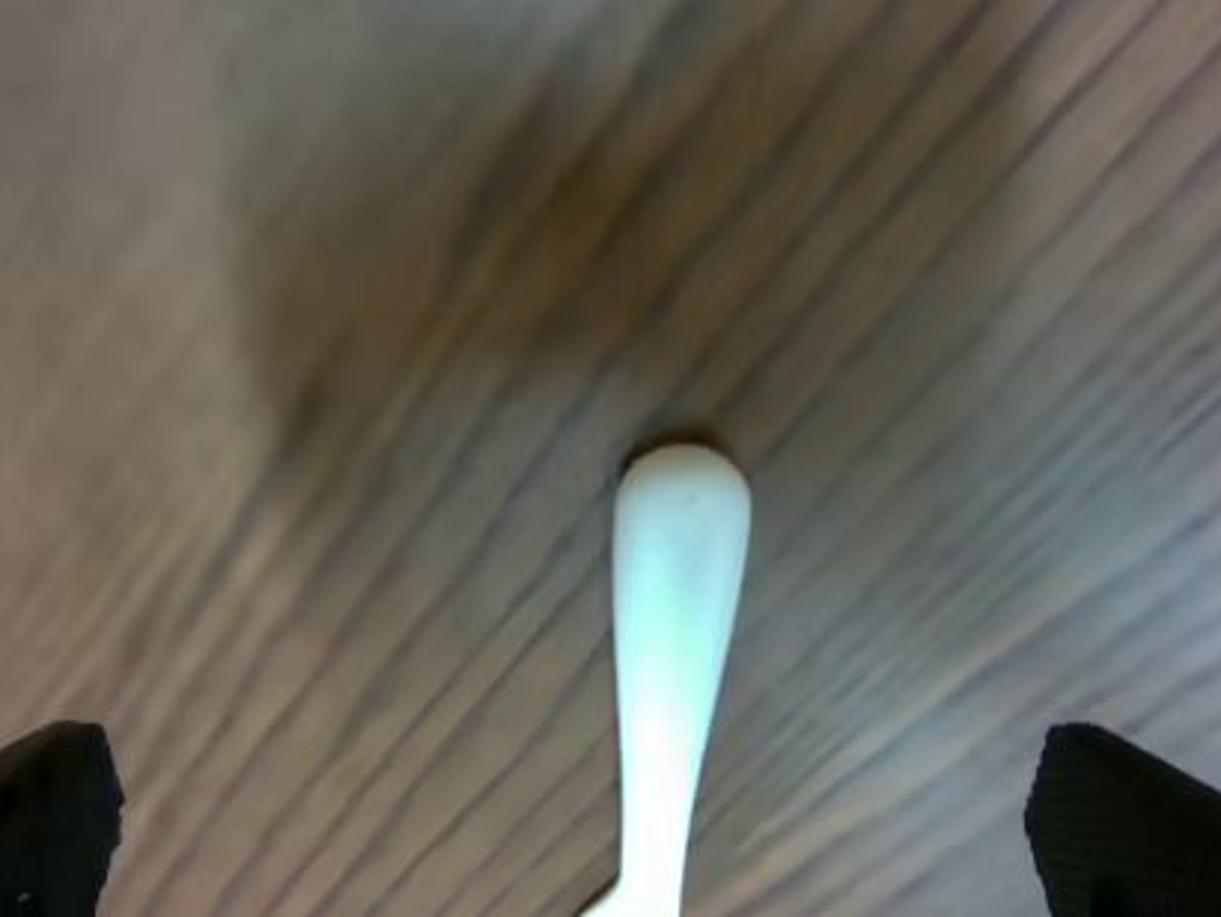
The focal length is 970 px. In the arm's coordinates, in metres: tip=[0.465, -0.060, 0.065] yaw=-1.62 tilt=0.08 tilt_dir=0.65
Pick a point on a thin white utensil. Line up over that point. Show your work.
Thin white utensil: at (680, 522)
Spot straight below the gripper: (581, 475)
Offset right in the picture ≈ 0.017 m
Offset up in the picture ≈ -0.006 m
Picture right, in the arm's axes = (cos(yaw), sin(yaw)) = (cos(-1.62), sin(-1.62)) = (-0.049, -0.999)
Picture up, in the arm's axes = (-sin(yaw), cos(yaw)) = (0.999, -0.049)
Move = offset right × picture right + offset up × picture up = 0.017 × (-0.049, -0.999) + (-0.006) × (0.999, -0.049) = (-0.007, -0.017) m
Goal = tip + move = (0.465, -0.060) + (-0.007, -0.017) = (0.458, -0.077) m
Distance to move = √((-0.007)² + (-0.017)²) = 0.018 m
Lined up before the move (within 0.02 m)? 0.018 < 0.02, so yes
